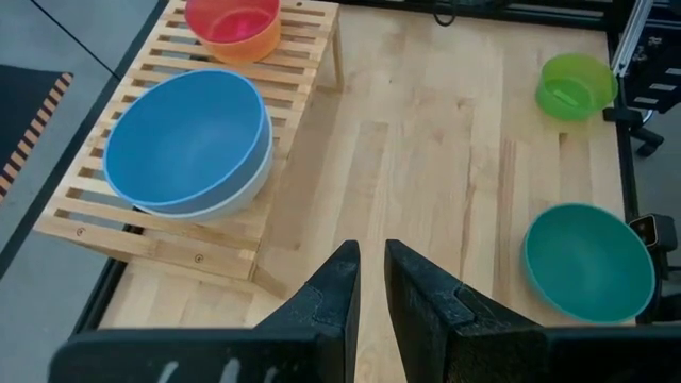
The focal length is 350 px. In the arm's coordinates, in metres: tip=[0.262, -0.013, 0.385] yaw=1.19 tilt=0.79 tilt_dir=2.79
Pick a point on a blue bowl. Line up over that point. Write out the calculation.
Blue bowl: at (185, 150)
Spot straight below the gripper: (359, 334)
Offset right in the image ~ -0.181 m
Offset up in the image ~ 0.166 m
Image right, in the arm's axes = (cos(yaw), sin(yaw)) = (cos(1.19), sin(1.19)) = (0.372, 0.928)
Image up, in the arm's axes = (-sin(yaw), cos(yaw)) = (-0.928, 0.372)
Move = offset right * image right + offset up * image up = -0.181 * (0.372, 0.928) + 0.166 * (-0.928, 0.372) = (-0.221, -0.106) m
Target = tip + move = (0.262, -0.013) + (-0.221, -0.106) = (0.041, -0.119) m
Length of the move = sqrt((-0.221)**2 + (-0.106)**2) = 0.245 m
Lined up to begin with (within 0.02 m)? 0.245 >= 0.02, so no
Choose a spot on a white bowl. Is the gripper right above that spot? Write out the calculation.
White bowl: at (242, 197)
Spot straight below the gripper: (359, 334)
Offset right in the image ~ -0.106 m
Offset up in the image ~ 0.101 m
Image right, in the arm's axes = (cos(yaw), sin(yaw)) = (cos(1.19), sin(1.19)) = (0.372, 0.928)
Image up, in the arm's axes = (-sin(yaw), cos(yaw)) = (-0.928, 0.372)
Move = offset right * image right + offset up * image up = -0.106 * (0.372, 0.928) + 0.101 * (-0.928, 0.372) = (-0.133, -0.061) m
Target = tip + move = (0.262, -0.013) + (-0.133, -0.061) = (0.129, -0.074) m
Length of the move = sqrt((-0.133)**2 + (-0.061)**2) = 0.146 m
Lined up (within 0.02 m)? 0.146 >= 0.02, so no
